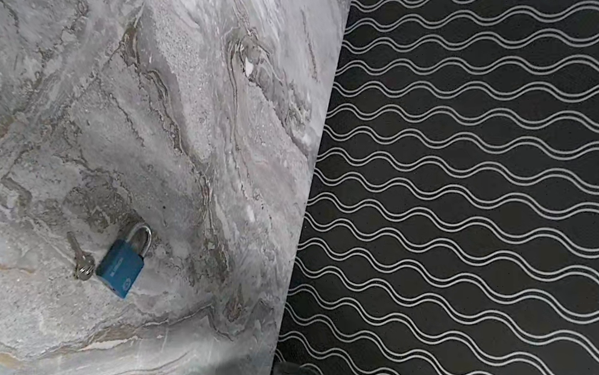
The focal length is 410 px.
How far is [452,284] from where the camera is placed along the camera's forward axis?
0.683m

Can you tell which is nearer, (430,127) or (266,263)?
(266,263)

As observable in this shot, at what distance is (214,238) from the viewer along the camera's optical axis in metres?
0.471

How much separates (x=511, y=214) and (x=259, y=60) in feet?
1.409

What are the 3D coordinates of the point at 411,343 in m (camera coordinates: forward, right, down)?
(0.681, 0.163, 0.226)

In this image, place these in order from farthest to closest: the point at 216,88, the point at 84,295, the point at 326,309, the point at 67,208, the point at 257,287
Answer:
the point at 326,309 → the point at 257,287 → the point at 216,88 → the point at 84,295 → the point at 67,208

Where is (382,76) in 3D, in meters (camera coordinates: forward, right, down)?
(0.808, 0.139, -0.189)

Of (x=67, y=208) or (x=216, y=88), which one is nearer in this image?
(x=67, y=208)

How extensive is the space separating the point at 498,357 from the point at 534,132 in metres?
0.307

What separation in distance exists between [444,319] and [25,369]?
58.6 cm

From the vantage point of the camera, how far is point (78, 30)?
261 mm

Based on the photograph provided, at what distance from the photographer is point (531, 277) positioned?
651 millimetres

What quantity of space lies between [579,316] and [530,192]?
16.2cm

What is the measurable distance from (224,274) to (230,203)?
8.6 centimetres

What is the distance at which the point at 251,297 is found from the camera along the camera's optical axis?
590 millimetres

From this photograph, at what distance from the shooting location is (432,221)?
0.714 m

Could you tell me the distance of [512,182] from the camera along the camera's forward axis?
2.264 ft

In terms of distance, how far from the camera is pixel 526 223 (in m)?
0.671

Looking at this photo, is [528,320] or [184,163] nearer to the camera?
[184,163]

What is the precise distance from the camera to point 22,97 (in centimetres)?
22.8

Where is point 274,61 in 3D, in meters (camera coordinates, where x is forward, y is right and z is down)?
(0.549, -0.038, -0.157)

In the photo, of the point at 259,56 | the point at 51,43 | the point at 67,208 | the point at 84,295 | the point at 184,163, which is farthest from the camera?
the point at 259,56

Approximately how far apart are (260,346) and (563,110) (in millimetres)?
547
